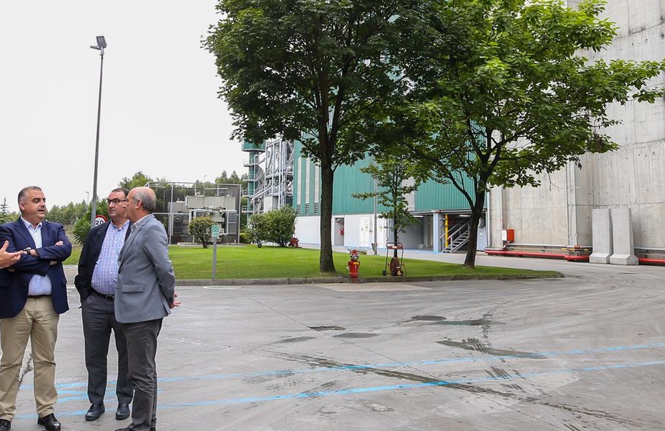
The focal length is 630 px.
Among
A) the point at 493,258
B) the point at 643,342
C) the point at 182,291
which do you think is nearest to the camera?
the point at 643,342

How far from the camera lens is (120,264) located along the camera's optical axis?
212 inches

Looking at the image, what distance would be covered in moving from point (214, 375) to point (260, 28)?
44.6 feet

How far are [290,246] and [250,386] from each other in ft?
158

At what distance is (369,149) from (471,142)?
4.03 metres

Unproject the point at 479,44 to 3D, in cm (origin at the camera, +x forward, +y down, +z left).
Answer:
(2153, -609, -522)

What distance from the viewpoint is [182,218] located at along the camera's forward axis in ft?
238

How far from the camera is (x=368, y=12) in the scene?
20.1 m

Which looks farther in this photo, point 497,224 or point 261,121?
point 497,224

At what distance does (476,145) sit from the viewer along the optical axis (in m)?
23.5

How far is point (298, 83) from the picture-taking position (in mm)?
21384

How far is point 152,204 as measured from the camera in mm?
5683

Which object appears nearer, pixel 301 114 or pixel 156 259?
pixel 156 259

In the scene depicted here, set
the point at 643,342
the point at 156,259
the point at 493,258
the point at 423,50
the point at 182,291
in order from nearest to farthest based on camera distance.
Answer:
the point at 156,259, the point at 643,342, the point at 182,291, the point at 423,50, the point at 493,258

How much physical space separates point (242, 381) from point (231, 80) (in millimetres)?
15531

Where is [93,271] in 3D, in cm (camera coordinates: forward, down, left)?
(606, 50, 226)

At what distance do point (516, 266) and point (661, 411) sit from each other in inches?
950

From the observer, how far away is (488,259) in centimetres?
3690

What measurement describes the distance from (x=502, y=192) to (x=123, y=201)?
36538 millimetres

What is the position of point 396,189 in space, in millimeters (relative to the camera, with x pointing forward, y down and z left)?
(29082, -1335, -2977)

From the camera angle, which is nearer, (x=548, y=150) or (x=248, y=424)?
(x=248, y=424)

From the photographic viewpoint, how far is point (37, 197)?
5.59m

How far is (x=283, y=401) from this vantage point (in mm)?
6271
